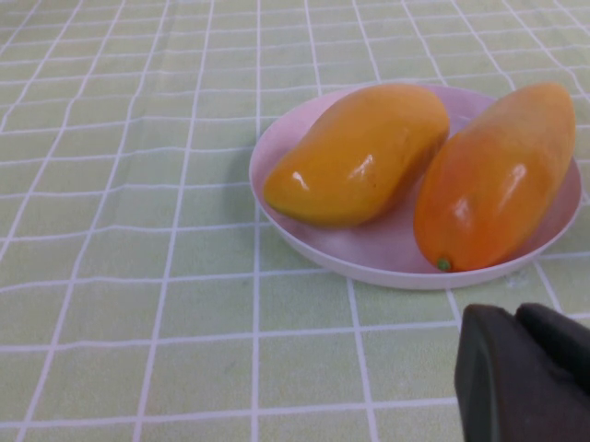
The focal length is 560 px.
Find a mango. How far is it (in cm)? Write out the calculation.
Position in the image: (370, 147)
Opposite edges: (319, 119), (403, 197)
Span in pixels = √((403 − 319)² + (197 − 119)²) = 115 px
Real span ≈ 6.2 cm
Depth = focal length × real span / span in pixels = 560 × 6.2 / 115 = 30.2 cm
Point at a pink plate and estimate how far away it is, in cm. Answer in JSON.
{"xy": [378, 253], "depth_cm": 28.9}
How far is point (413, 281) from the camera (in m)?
0.255
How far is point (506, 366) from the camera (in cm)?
8.7
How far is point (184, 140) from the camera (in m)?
0.381
